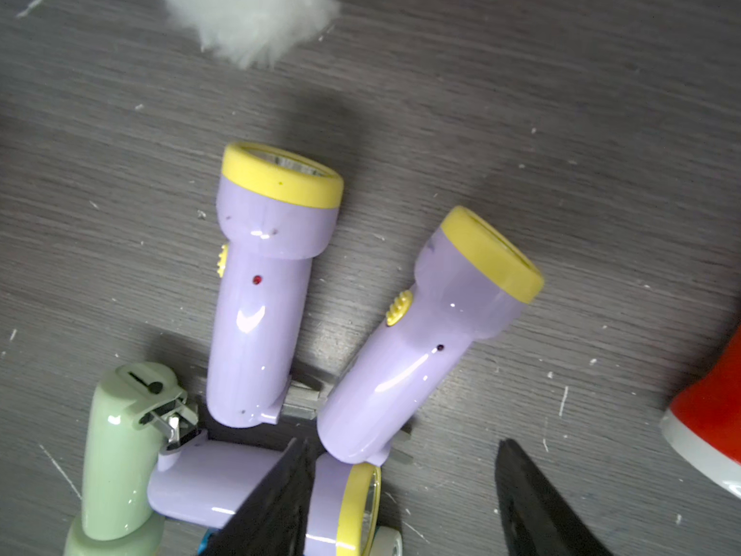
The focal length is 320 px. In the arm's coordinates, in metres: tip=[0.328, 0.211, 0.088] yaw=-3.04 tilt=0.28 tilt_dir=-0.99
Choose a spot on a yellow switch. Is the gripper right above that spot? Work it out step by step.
Yellow switch: pixel (401, 306)
Going straight down, the gripper lands at: (425, 381)
Offset right in the image ≈ -0.011 m
Offset up in the image ≈ 0.028 m
Image right, in the arm's axes = (cos(yaw), sin(yaw)) = (cos(-3.04), sin(-3.04)) = (-0.995, -0.101)
Image up, in the arm's axes = (-sin(yaw), cos(yaw)) = (0.101, -0.995)
Move = offset right · image right + offset up · image up = -0.011 · (-0.995, -0.101) + 0.028 · (0.101, -0.995) = (0.014, -0.027) m
New position = tip + move = (0.328, 0.211) + (0.014, -0.027) = (0.342, 0.184) m
Distance to move = √(0.014² + (-0.027)²) = 0.030 m
Lined up (within 0.02 m)? 0.030 ≥ 0.02, so no
